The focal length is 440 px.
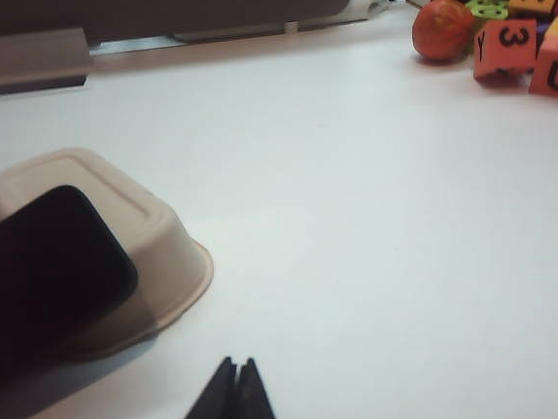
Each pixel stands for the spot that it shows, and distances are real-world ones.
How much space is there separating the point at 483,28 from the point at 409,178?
25.8cm

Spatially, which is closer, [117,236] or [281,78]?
[117,236]

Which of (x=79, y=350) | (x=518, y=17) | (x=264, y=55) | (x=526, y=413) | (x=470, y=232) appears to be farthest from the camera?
(x=264, y=55)

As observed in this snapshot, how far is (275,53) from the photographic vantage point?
26.16 inches

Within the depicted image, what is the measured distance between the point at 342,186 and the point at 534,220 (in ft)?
0.469

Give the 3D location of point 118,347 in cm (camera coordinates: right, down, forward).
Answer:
(-8.9, 7.7, 24.8)

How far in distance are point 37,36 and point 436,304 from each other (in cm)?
65.6

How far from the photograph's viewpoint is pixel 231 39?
0.742m

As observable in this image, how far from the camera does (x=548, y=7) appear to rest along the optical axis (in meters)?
0.541

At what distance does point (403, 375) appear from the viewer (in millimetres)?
228

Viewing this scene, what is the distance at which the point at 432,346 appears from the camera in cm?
24.1

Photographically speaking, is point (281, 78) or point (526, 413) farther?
point (281, 78)

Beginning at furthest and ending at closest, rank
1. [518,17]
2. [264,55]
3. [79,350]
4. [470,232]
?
[264,55], [518,17], [470,232], [79,350]

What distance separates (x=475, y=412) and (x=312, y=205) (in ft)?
0.605

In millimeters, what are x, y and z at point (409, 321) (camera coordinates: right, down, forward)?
(75, 64, 255)

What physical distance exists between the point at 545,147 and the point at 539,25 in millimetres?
226

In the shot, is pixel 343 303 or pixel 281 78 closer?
pixel 343 303

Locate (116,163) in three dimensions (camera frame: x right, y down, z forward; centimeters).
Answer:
(-15.6, -4.4, 42.5)

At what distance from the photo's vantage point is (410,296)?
10.64 inches

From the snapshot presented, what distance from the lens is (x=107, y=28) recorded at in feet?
2.244

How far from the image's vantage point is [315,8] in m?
0.730

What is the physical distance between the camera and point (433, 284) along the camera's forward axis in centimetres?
27.7

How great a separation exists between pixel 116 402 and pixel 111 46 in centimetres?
67.1
